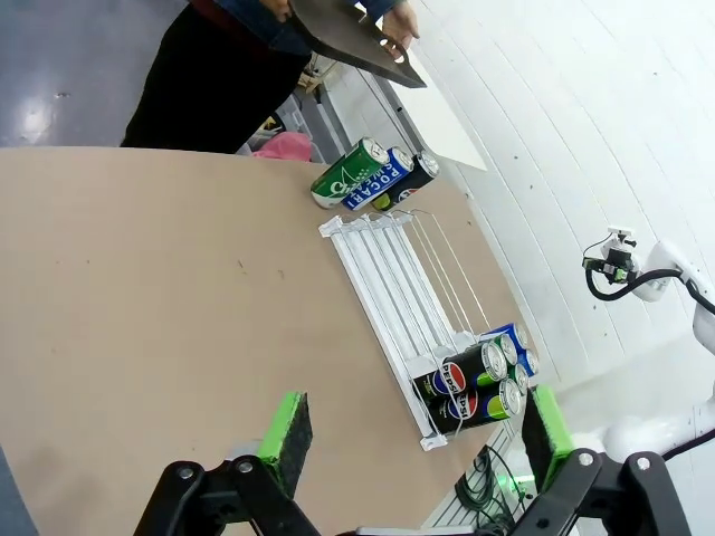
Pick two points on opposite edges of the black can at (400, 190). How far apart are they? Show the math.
Physical size ~ 14.3 cm
Edges: (381, 210), (434, 157)
Size in pixels = sqrt((434 - 381)**2 + (210 - 157)**2) = 75 px
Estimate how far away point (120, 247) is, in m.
0.367
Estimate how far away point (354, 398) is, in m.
0.516
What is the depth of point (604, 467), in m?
0.085
